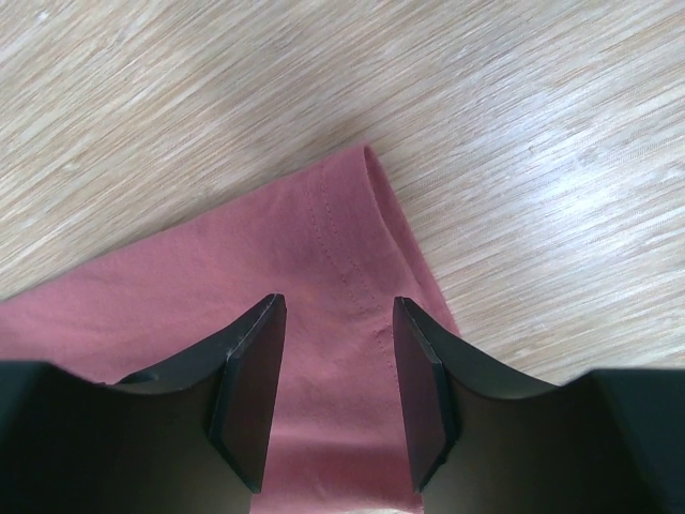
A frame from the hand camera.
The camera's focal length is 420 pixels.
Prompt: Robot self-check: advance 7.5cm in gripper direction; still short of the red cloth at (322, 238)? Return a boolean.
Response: false

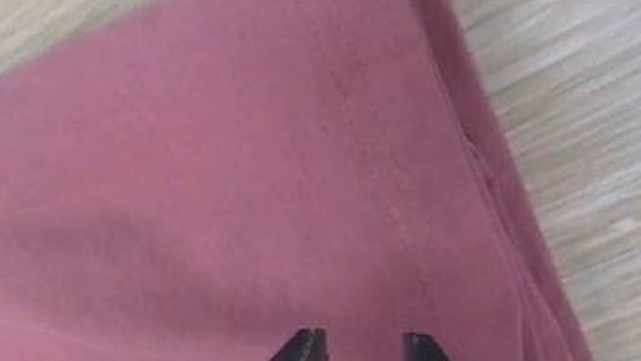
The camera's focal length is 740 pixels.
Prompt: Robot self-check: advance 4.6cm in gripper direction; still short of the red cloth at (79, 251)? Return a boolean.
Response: true

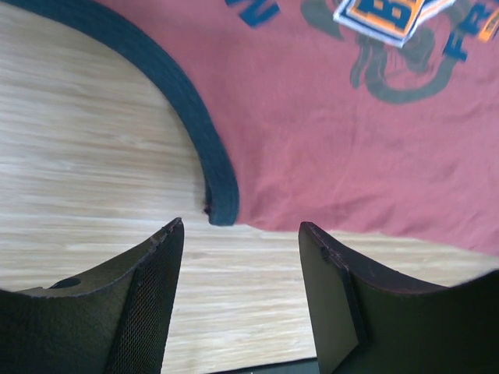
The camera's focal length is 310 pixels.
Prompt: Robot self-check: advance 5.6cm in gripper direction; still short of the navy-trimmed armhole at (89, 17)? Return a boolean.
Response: true

